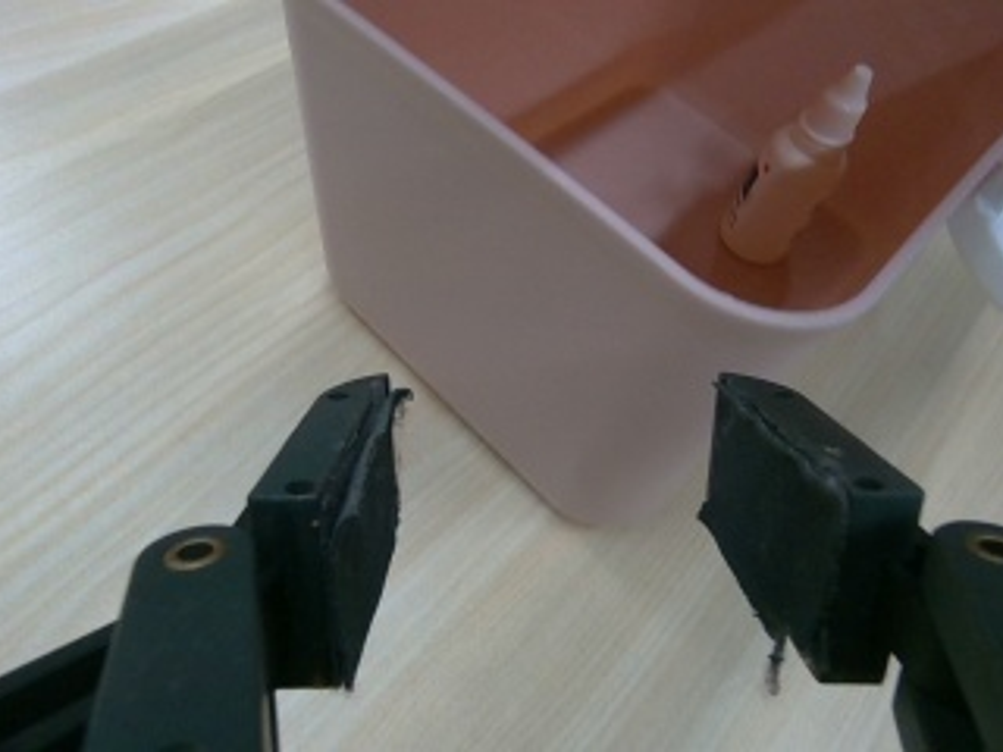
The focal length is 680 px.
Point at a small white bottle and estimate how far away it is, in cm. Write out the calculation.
Pixel: (794, 180)
Edges: (745, 259), (860, 65)
Span in pixels = √((860 − 745)² + (259 − 65)²) = 226 px
Physical span ≈ 8.3 cm
Depth = focal length × physical span / span in pixels = 680 × 8.3 / 226 = 25.0 cm
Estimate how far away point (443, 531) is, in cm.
21.7
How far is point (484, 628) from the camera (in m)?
0.204
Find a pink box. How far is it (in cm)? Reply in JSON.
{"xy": [512, 214], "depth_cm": 14.2}
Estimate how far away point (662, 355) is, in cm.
13.8
